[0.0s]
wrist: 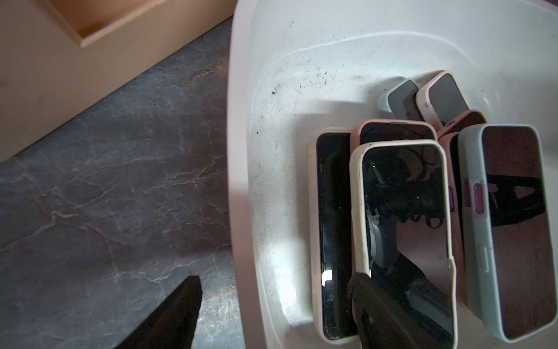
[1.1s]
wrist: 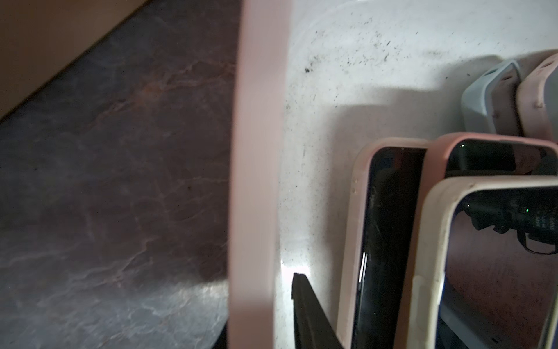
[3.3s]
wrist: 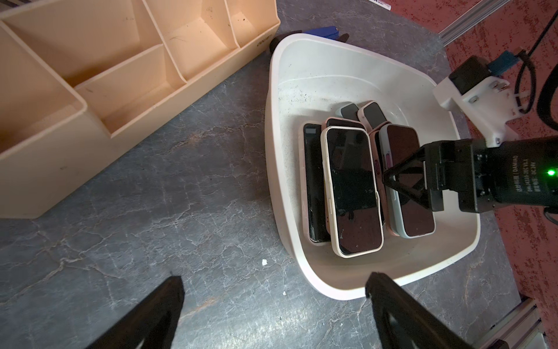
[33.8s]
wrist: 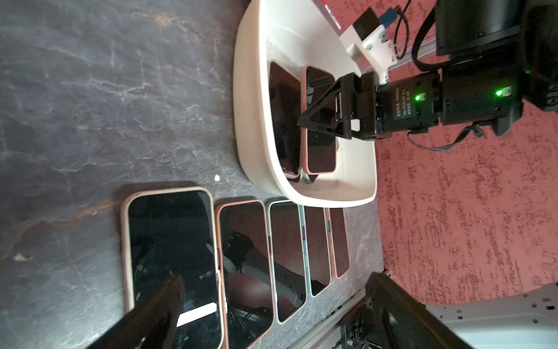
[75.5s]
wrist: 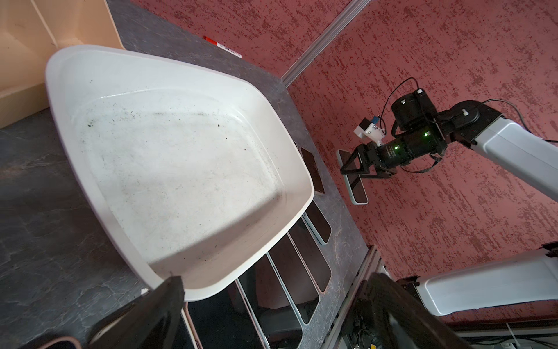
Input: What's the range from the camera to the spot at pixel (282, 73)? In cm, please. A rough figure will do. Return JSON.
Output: {"result_cm": 84}
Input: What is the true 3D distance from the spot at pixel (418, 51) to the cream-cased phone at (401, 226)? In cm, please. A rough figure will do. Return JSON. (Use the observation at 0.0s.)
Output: {"result_cm": 16}
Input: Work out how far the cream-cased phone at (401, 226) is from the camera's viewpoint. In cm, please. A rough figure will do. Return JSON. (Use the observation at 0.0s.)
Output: {"result_cm": 14}
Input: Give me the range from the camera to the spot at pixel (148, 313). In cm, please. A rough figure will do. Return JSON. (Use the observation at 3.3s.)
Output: {"result_cm": 7}
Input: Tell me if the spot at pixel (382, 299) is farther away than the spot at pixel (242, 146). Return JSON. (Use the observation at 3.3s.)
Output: {"result": false}
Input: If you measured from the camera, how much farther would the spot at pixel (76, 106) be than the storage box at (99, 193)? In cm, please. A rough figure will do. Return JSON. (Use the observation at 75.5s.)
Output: {"result_cm": 7}
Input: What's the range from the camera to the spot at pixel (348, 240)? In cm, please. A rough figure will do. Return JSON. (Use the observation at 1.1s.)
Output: {"result_cm": 10}
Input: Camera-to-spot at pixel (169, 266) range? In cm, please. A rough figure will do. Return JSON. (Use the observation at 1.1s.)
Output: {"result_cm": 11}
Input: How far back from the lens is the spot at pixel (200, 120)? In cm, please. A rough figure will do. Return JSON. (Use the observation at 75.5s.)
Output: {"result_cm": 38}
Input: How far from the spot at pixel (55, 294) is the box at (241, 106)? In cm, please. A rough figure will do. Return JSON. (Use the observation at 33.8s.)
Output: {"result_cm": 20}
